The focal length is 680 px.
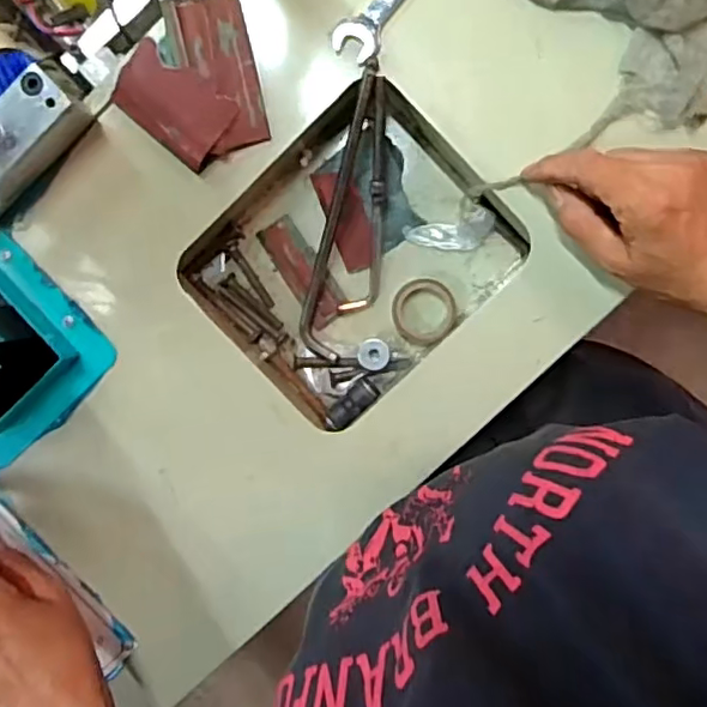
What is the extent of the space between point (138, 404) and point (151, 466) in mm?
43

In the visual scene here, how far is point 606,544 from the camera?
0.27 metres

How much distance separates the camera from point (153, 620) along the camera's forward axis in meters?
0.47

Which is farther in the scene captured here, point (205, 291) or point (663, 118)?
point (205, 291)

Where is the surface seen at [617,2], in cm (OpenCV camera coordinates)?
(15.8, -21.0, 41.0)

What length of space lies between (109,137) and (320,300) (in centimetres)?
17.8

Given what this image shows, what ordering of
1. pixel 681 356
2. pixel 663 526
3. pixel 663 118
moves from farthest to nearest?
1. pixel 681 356
2. pixel 663 118
3. pixel 663 526

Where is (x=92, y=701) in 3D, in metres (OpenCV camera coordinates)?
(-0.155, 0.207, 0.408)

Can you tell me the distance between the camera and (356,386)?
499 millimetres

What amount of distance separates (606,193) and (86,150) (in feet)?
1.07

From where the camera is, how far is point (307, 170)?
49.6 centimetres

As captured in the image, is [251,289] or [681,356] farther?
[681,356]

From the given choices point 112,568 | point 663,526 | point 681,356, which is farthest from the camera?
point 681,356

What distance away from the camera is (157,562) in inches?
18.58

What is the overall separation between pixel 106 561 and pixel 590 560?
340 mm

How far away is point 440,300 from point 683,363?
1078 millimetres

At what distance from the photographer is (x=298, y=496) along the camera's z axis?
1.530 ft

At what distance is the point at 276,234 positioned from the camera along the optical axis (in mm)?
499

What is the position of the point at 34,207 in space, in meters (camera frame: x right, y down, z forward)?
(-0.214, -0.098, 0.459)

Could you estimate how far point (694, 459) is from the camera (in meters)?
0.29

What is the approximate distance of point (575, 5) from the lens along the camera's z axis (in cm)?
41.8

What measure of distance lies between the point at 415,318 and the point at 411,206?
0.08 m

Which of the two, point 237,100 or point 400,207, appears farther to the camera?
point 400,207
